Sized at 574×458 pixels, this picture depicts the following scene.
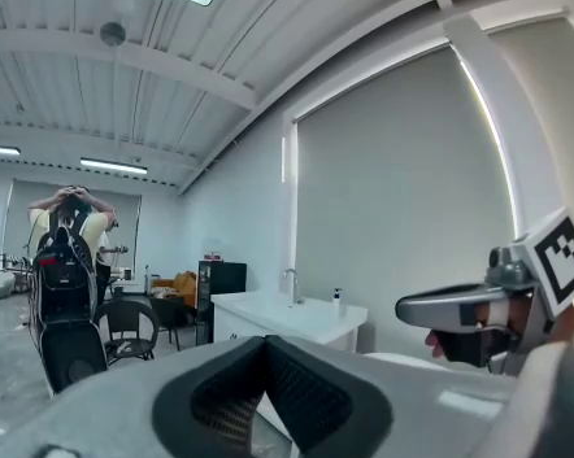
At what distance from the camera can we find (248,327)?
3.363 feet

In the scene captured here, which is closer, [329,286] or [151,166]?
[329,286]

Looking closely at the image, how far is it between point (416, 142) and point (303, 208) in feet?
3.265

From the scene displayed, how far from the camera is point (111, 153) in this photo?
2.346m

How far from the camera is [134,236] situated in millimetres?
3730

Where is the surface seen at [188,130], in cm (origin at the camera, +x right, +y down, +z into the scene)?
(-135.1, -142.6, 241.3)

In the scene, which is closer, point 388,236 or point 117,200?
point 388,236

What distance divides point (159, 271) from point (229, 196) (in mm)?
3053

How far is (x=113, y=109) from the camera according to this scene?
1681 mm

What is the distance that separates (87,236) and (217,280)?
1205 mm

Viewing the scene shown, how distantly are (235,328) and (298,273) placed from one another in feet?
2.380

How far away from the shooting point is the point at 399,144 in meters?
1.162

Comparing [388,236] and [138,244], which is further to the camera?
[138,244]

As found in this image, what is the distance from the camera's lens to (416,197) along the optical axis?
106.5 centimetres

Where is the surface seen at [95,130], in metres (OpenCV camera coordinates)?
(-2.769, -1.541, 1.936)

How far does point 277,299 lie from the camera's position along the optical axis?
4.827 ft

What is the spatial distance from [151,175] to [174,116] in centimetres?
223.8

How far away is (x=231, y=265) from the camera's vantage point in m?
1.880

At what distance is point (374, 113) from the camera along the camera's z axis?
1303mm

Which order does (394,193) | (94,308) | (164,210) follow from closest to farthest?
(94,308) → (394,193) → (164,210)

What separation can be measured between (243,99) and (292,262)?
5.587 feet

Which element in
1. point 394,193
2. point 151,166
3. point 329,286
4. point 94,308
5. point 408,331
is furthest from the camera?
point 151,166

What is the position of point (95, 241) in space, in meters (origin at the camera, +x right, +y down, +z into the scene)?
(-0.990, 0.054, 0.739)
